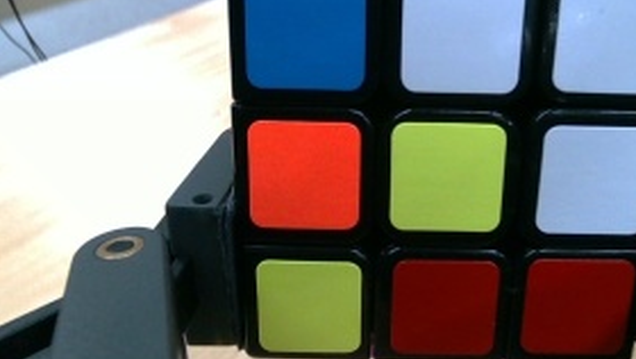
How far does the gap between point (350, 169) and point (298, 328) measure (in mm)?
28

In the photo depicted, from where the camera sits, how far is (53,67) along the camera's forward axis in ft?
1.395

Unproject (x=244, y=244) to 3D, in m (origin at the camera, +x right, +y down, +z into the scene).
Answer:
(-0.011, 0.010, 0.081)

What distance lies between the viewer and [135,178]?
30.3 centimetres

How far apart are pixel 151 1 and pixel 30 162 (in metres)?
1.825

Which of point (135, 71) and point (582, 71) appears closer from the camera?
point (582, 71)

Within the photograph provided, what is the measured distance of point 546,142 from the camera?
69 millimetres

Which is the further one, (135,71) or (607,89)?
(135,71)

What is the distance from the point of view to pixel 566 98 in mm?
67

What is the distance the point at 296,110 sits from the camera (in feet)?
0.243

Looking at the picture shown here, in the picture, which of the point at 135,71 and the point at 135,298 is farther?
the point at 135,71

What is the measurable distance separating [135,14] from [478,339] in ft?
6.793

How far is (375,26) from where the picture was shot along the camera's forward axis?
0.068 meters

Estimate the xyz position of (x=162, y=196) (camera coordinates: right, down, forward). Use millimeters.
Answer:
(-86, 9, 289)

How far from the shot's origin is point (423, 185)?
74 millimetres

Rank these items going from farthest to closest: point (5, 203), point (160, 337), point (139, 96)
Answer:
point (139, 96), point (5, 203), point (160, 337)

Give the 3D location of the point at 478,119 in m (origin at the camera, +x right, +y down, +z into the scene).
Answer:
(0.023, -0.009, 0.070)

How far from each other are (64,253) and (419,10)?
9.87 inches

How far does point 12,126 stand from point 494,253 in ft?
1.234

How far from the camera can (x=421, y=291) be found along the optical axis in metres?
0.079

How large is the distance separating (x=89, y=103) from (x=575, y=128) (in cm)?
37.1

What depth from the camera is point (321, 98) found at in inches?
2.88

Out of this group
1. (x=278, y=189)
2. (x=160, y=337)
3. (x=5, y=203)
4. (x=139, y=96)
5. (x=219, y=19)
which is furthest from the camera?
(x=219, y=19)
